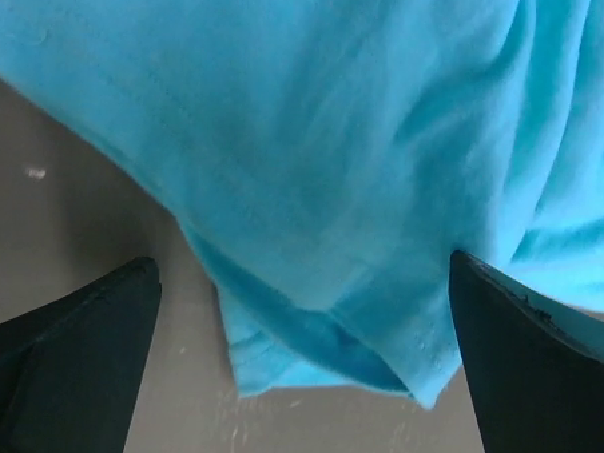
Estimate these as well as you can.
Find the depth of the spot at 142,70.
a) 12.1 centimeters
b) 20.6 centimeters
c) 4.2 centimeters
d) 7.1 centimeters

a)

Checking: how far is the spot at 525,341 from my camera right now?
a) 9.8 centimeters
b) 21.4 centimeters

a)

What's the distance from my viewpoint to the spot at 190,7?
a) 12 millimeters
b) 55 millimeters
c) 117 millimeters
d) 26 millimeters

c)

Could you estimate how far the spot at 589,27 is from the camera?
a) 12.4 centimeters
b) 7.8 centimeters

a)

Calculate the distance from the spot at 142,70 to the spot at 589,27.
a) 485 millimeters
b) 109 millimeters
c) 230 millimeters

b)

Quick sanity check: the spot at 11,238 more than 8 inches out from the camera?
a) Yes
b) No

b)

